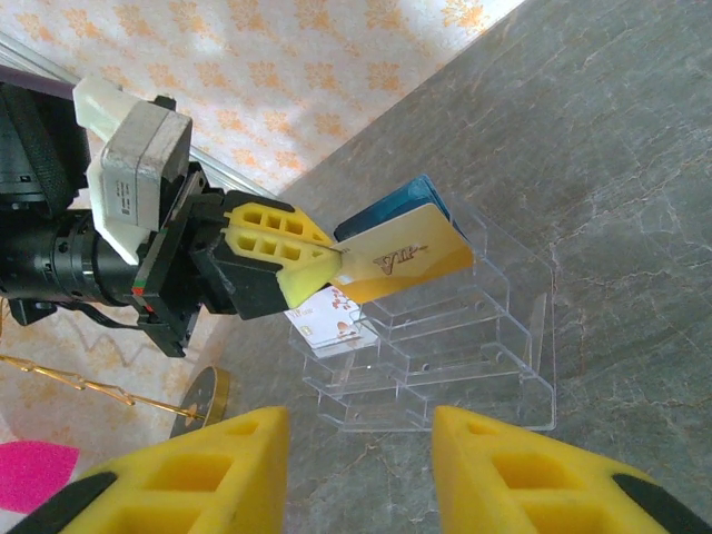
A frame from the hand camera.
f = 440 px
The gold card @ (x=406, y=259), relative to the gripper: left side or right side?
right
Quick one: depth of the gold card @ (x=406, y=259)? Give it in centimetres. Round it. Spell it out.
twenty-four centimetres
